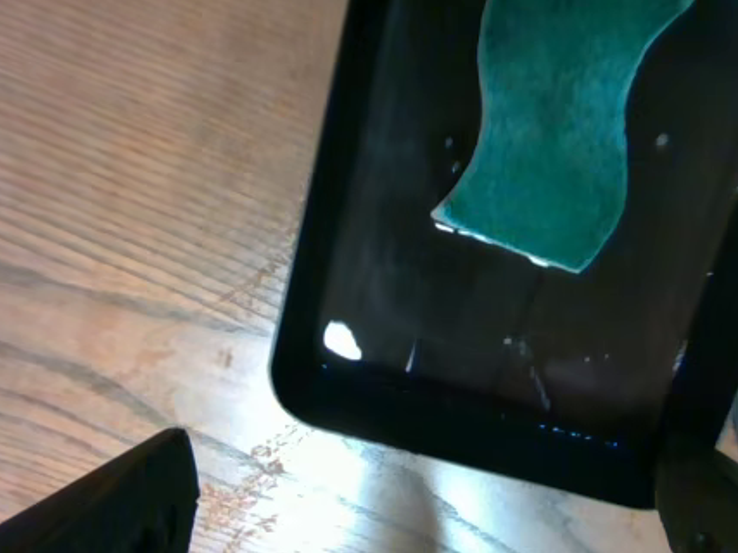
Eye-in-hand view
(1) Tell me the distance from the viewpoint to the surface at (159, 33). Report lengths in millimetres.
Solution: Roughly 250 millimetres.
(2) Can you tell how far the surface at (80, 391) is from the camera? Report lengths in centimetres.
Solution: Roughly 29.6 centimetres.
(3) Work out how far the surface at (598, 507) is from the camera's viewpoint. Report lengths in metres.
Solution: Roughly 0.275 metres.
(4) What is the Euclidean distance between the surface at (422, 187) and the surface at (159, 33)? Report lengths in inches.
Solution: Roughly 5.2 inches.
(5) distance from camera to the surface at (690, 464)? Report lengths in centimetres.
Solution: Roughly 8.8 centimetres.
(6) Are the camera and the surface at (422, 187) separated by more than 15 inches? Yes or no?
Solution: No.
